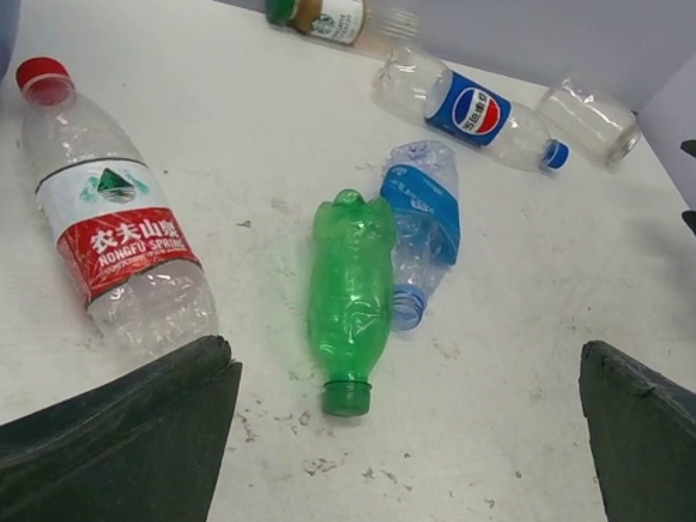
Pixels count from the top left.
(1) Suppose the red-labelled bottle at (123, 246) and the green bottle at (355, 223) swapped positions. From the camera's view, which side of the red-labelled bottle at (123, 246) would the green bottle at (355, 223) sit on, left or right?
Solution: left
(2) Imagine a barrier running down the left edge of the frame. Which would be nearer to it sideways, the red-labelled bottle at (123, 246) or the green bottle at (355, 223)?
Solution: the red-labelled bottle
